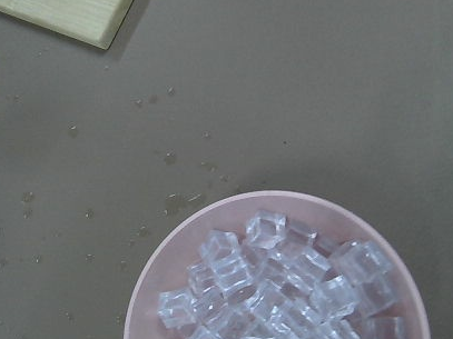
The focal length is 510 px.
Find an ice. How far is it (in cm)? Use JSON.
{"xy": [267, 226], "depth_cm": 36.6}
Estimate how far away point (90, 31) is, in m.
0.533
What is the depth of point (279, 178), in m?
0.440
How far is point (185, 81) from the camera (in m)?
0.495
